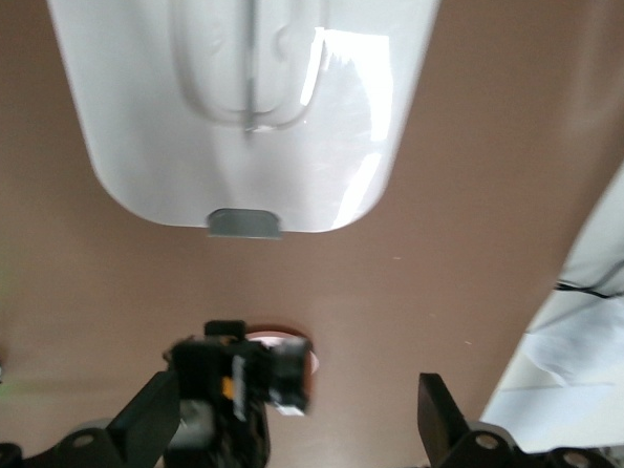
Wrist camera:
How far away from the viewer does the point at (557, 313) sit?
74.0 cm
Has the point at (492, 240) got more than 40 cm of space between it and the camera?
yes
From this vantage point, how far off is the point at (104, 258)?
57.4 cm
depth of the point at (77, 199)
51.0 cm
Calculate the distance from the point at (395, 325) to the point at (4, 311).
62.7 cm
